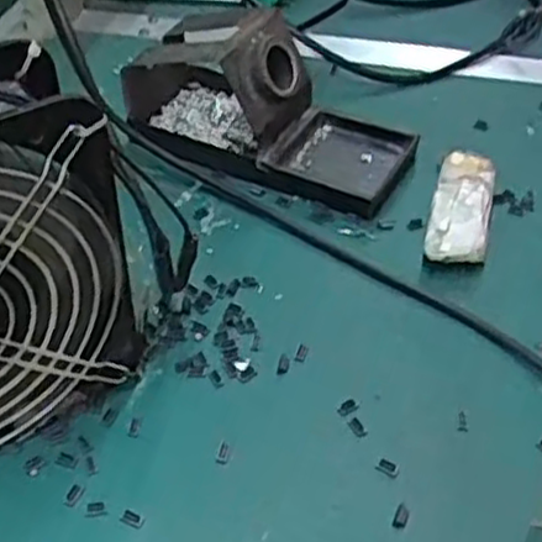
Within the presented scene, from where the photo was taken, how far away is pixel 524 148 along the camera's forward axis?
510 millimetres

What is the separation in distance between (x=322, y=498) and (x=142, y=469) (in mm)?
73

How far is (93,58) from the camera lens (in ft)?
1.963

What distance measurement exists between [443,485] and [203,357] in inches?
4.68

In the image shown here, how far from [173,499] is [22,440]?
0.072 metres

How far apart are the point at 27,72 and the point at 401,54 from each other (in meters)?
0.331

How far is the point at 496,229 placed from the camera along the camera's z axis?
0.467 m

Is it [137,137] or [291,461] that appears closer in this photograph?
[291,461]

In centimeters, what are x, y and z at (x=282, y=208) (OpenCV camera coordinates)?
(0.6, -3.4, 47.5)

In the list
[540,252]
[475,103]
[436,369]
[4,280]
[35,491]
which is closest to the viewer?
[4,280]

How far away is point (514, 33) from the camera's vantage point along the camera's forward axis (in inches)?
24.34

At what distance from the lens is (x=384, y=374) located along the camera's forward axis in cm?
38.8

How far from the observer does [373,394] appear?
38.3 centimetres

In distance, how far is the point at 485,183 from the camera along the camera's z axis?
18.39 inches

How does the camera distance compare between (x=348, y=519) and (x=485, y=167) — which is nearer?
(x=348, y=519)

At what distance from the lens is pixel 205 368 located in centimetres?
39.4

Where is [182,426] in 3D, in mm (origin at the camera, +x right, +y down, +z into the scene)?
(-38, 66, 371)

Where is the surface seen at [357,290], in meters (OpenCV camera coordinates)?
(0.042, 0.010, 0.430)

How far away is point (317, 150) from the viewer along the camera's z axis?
0.498 metres

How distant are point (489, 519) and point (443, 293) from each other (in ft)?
0.401

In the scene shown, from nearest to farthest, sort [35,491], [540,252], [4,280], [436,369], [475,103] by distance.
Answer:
[4,280], [35,491], [436,369], [540,252], [475,103]

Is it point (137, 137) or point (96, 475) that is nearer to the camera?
point (96, 475)

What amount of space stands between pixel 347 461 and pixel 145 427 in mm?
86
